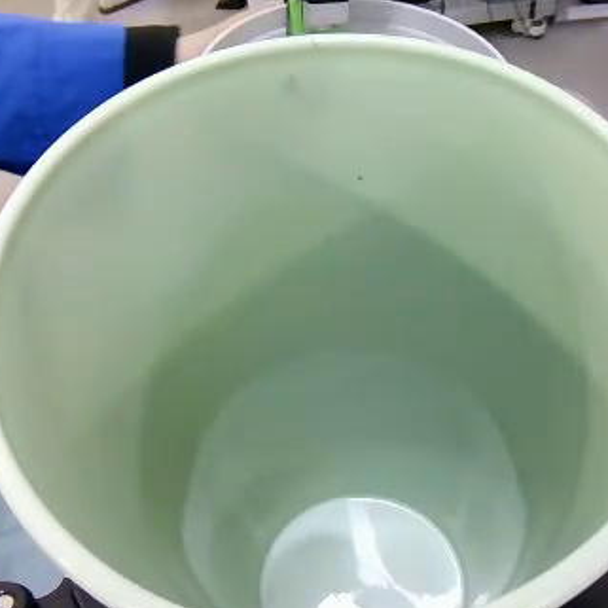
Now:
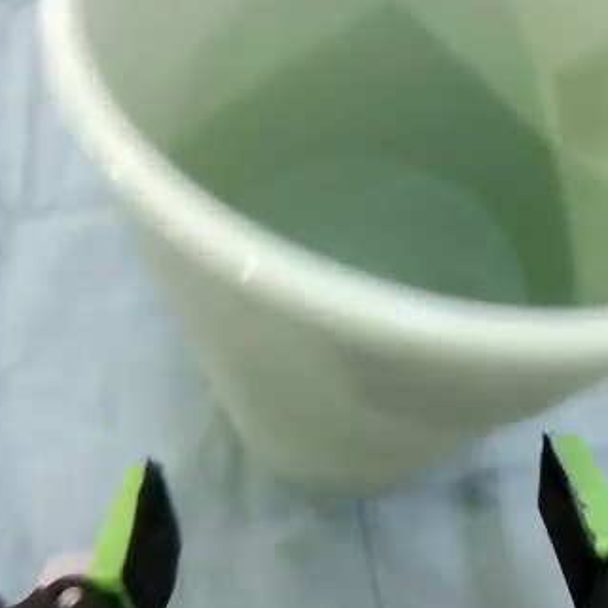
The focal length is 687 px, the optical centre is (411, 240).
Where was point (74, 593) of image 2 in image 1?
on the gripper
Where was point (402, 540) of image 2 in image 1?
out of view
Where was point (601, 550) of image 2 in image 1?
on the gripper
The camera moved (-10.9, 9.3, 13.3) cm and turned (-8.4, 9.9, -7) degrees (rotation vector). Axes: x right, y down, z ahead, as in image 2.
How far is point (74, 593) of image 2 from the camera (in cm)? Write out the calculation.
Same point in image 1: it moves with the camera, so can't triangulate
Depth by eye: about 8.5 cm
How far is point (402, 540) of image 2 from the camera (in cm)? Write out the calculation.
Same point in image 1: out of view, so can't triangulate
Depth by eye: about 18.7 cm
